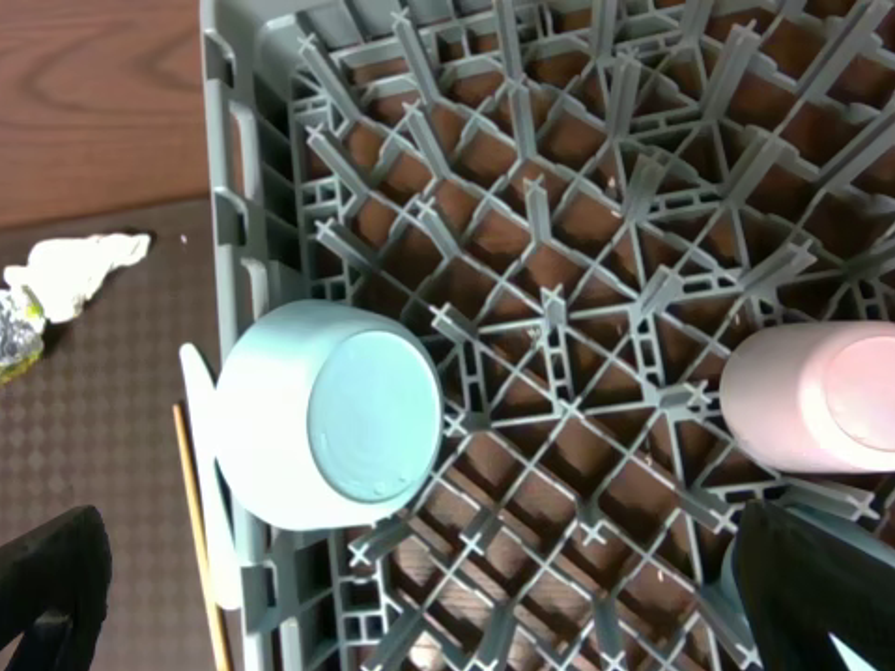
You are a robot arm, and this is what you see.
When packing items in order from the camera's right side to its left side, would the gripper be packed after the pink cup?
yes
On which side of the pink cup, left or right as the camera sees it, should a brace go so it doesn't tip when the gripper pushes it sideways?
right
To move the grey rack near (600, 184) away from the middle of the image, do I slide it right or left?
right
